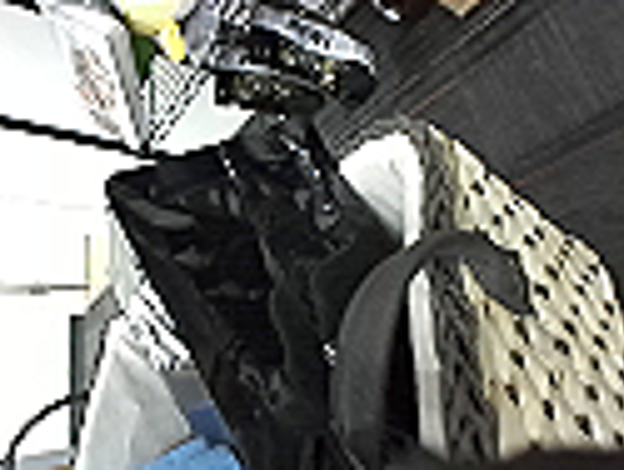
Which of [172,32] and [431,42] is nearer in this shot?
[172,32]

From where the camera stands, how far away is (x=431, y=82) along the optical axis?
1.105m

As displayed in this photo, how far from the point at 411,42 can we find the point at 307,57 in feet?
1.344

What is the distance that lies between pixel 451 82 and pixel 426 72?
0.080 metres

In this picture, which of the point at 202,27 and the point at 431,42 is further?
the point at 431,42

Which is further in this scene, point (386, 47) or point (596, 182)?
point (386, 47)

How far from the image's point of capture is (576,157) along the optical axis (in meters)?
0.844

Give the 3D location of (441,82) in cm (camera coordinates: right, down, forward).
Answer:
(31.2, -36.9, 108.1)

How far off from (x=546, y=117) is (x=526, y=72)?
0.112 meters

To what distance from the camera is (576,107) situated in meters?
0.853

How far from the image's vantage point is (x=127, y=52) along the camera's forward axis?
0.758 meters

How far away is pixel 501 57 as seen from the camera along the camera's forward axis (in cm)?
97.3

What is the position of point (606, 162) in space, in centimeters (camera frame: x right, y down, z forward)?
(52.0, -12.8, 80.7)

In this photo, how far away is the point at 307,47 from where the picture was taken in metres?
0.885

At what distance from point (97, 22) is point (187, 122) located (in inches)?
33.60

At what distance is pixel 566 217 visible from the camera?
84.4 centimetres

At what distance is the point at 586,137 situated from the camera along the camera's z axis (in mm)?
837

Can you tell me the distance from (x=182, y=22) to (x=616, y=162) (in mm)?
799

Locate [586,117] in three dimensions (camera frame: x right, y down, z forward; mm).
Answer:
(506, -217, 840)

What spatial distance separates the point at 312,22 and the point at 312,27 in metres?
0.017

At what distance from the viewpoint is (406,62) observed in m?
1.166
